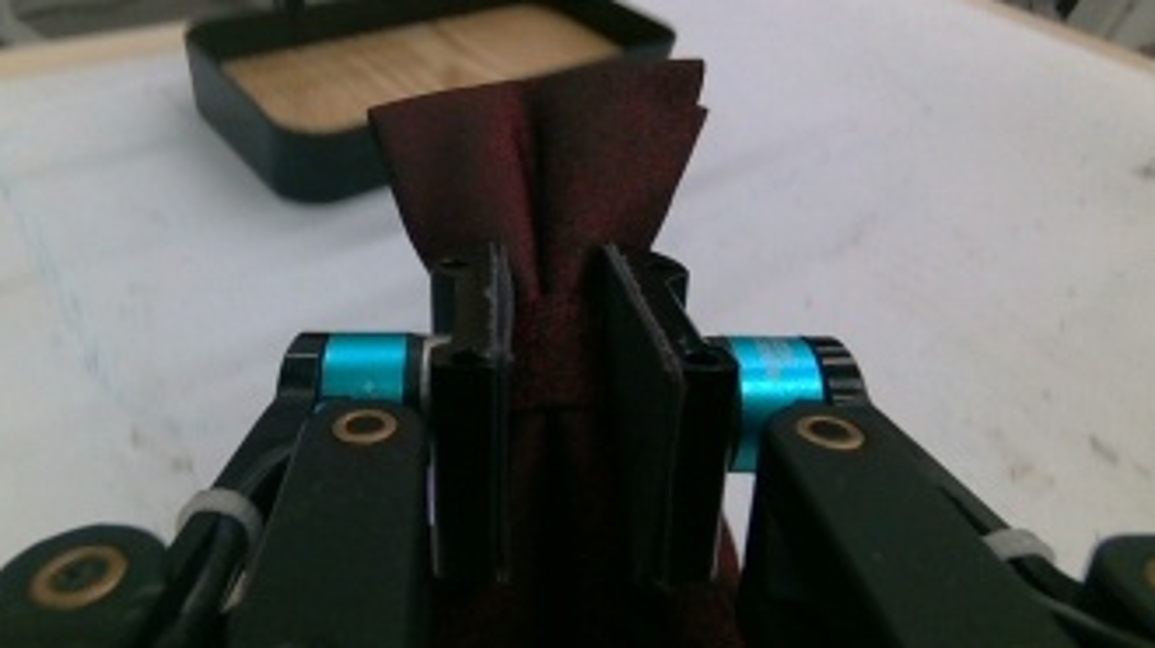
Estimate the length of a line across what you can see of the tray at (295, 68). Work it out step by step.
Actual span ≈ 19.5 cm
Edges: (208, 120), (668, 48)
Span in the image = sqrt((668 - 208)^2 + (120 - 48)^2) = 466 px
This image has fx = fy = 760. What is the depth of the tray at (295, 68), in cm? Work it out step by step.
Depth = focal length * actual span / span in the image = 760 * 19.5 / 466 = 31.8 cm
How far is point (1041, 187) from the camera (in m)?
0.342
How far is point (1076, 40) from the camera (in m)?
0.511
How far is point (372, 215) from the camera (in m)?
0.264
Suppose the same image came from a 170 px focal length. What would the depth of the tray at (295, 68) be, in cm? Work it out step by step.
Depth = focal length * actual span / span in the image = 170 * 19.5 / 466 = 7.1 cm
